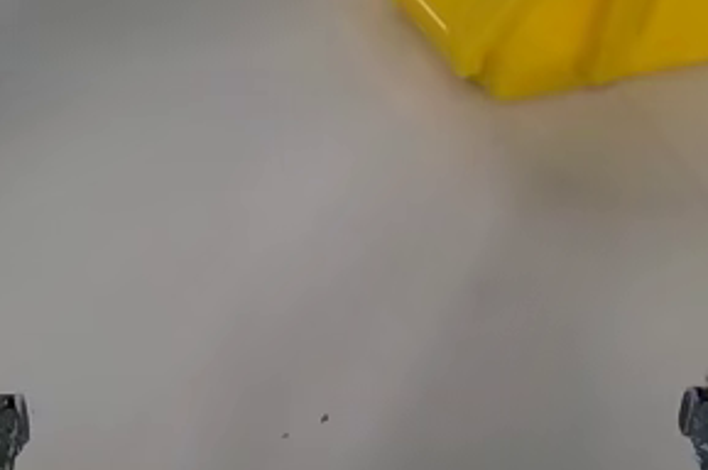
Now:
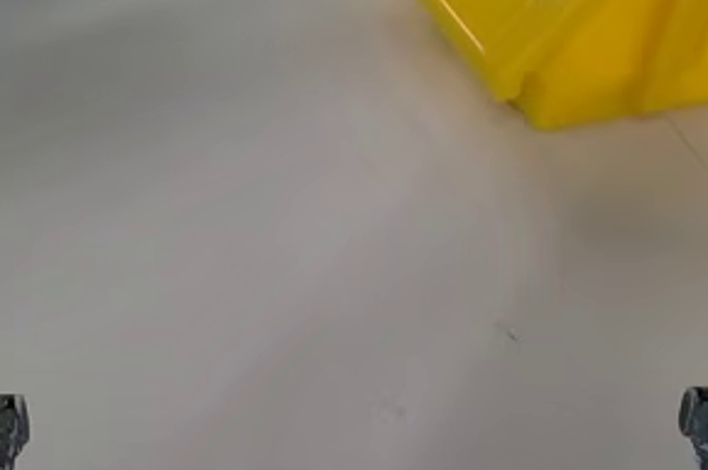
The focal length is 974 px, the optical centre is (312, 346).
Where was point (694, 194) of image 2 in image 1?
[643, 158]
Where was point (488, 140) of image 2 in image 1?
[452, 113]
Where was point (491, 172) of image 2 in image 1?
[456, 142]
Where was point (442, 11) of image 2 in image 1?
out of view
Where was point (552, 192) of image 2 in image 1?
[513, 159]
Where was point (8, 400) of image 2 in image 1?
on the gripper
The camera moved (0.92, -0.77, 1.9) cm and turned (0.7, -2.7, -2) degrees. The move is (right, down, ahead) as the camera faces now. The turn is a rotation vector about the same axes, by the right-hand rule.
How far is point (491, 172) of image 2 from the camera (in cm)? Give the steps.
Match in image 1: (456, 142)
Lens distortion: small
Corrected for the turn = (456, 142) rotated by (-0.7, 2.7, 2) degrees = (510, 159)
Shift in x = 510 - 491 = 19 px
Pixels from centre = 510 - 312 = 198 px
Depth = (focal length * move right - pixels from centre * move ahead) / shift = (974 * 0.92 - 198 * 1.9) / 19 = (896.08 - 376.2) / 19 = 519.88 / 19 = 27.4 cm
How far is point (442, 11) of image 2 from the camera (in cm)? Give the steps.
Match in image 1: out of view, so can't triangulate
Depth ~ 29.5 cm
